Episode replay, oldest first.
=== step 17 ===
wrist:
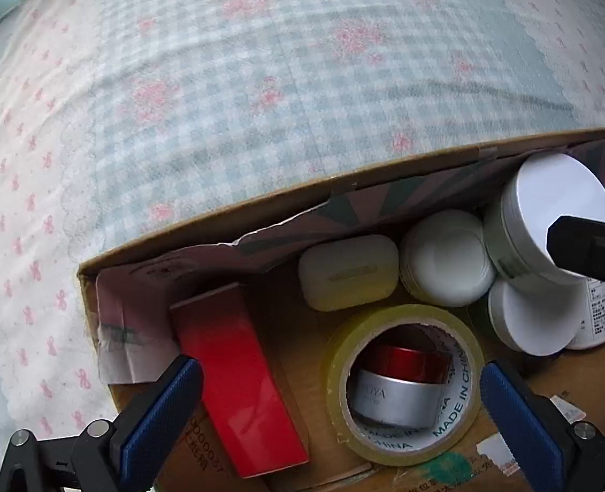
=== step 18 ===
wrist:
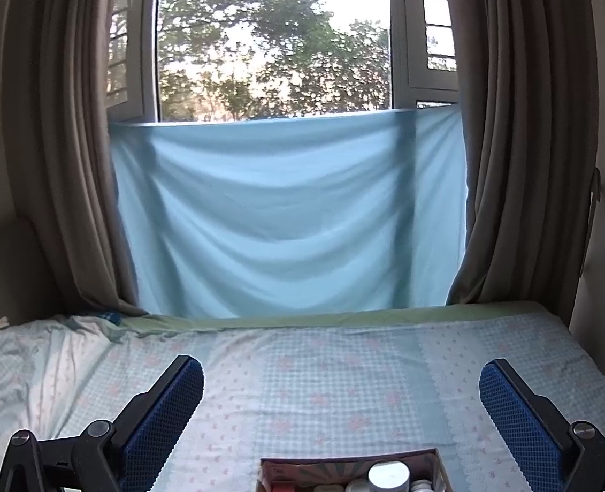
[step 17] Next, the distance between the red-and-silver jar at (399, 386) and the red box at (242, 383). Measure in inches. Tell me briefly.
About 3.2 inches.

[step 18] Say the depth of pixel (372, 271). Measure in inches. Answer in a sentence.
Pixel (372, 271) sits about 47.4 inches away.

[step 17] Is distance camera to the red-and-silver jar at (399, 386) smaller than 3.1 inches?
No.

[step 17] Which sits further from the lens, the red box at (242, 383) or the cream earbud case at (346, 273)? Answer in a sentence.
The cream earbud case is the farther one.

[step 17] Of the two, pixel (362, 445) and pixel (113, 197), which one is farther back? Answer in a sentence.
My answer is pixel (113, 197).

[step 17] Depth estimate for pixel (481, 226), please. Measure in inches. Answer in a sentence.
I'd estimate 6.6 inches.

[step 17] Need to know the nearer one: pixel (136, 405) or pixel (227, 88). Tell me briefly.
Going with pixel (136, 405).

